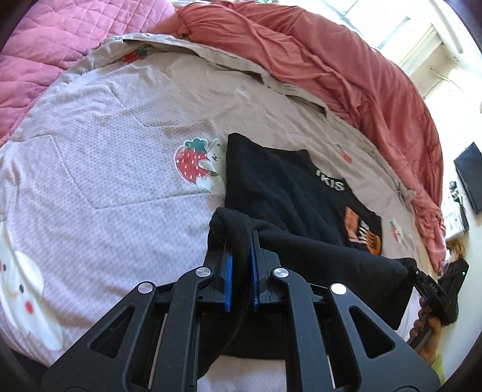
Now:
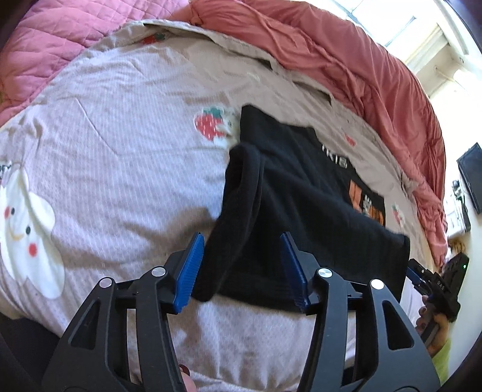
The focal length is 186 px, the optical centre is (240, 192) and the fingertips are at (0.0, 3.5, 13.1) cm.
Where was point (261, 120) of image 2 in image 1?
[249, 151]
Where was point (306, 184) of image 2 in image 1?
[298, 235]
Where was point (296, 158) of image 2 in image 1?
[286, 194]
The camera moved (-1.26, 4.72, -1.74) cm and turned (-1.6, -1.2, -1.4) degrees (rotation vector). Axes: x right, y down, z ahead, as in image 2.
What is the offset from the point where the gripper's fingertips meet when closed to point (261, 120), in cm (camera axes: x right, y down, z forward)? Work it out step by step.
In image 1: (249, 151)
Lens distortion: too large to triangulate
Depth ~ 26.0 cm
Right of the camera ~ 3.2 cm
Down from the camera ~ -10.7 cm
From the fingertips = (right, down, depth) - fingertips = (3.2, -10.7, 26.0) - (0.0, 3.5, 13.1) = (3.2, -14.2, 12.9) cm
Is that point where the fingertips would close? no
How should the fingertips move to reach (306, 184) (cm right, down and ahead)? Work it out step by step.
In image 1: (298, 235)
Lens distortion: small
With the camera's turn undone = (298, 235) rotated by (1.6, 1.2, 1.4) degrees = (301, 231)
Shift in y = 231 - 184 = 47 px
Pixels from centre = 231 - 192 = 39 px
Depth = (focal length * move down - pixels from centre * move ahead) / shift = (186 * 4.72 - 39 * (-1.74)) / 47 = (877.92 - (-67.86)) / 47 = 945.78 / 47 = 20.1 cm
Right of the camera ~ 7.5 cm
Down from the camera ~ -0.9 cm
From the fingertips = (right, down, depth) - fingertips = (7.5, -0.9, 20.1) - (0.0, 3.5, 13.1) = (7.5, -4.4, 7.0) cm
Is that point where the fingertips would close? no
